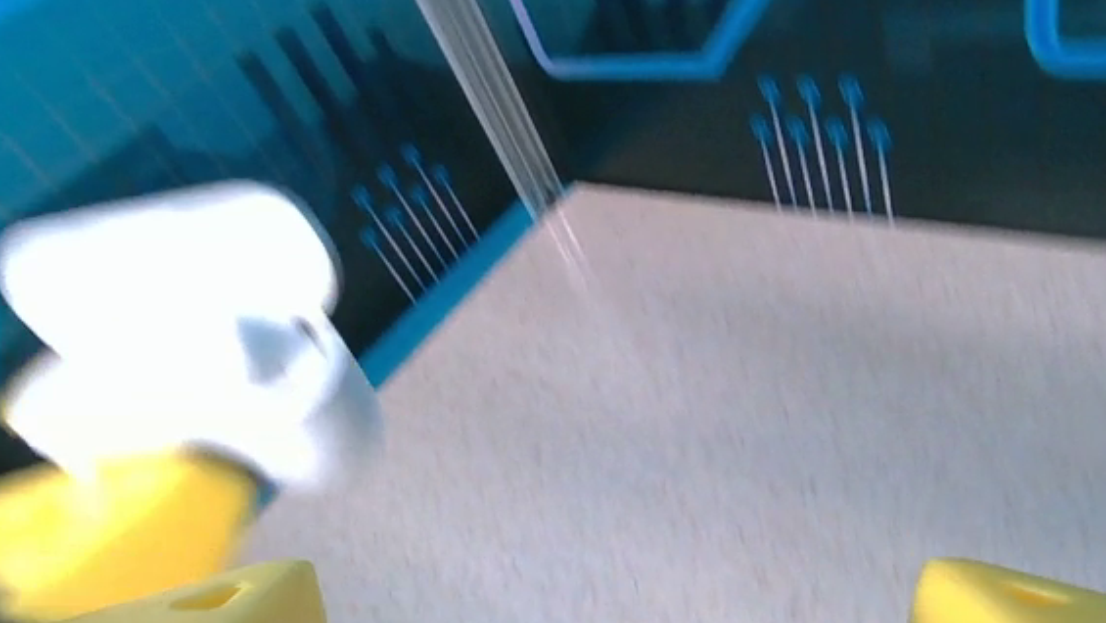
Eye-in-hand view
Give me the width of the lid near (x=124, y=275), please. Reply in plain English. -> For the lid near (x=124, y=275), the width is 26 mm.
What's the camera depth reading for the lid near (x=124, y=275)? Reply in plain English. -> The distance between the lens and the lid near (x=124, y=275) is 132 mm.
